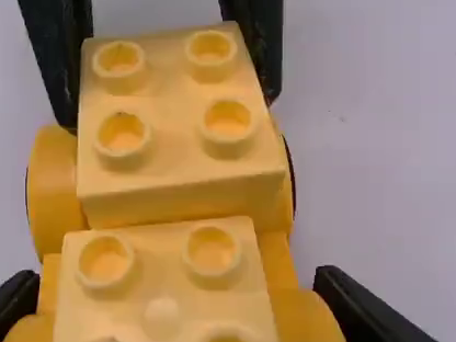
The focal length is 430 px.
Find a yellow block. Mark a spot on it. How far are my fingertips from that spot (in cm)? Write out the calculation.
Where the fingertips would meet: pixel (179, 293), depth ≈ 9.5 cm
Yellow block: pixel (55, 213), depth ≈ 8.7 cm
Ahead = object depth - fingertip depth = 8.7 - 9.5 = -0.8 cm
Right of the fingertips ≈ -2.5 cm
Down from the fingertips ≈ -1.9 cm
Distance = √(ahead² + right² + down²) = √((-0.8)² + (-2.5)² + (-1.9)²) = 3.2 cm
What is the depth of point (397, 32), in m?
0.17
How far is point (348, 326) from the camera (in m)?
0.07
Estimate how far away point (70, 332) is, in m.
0.06
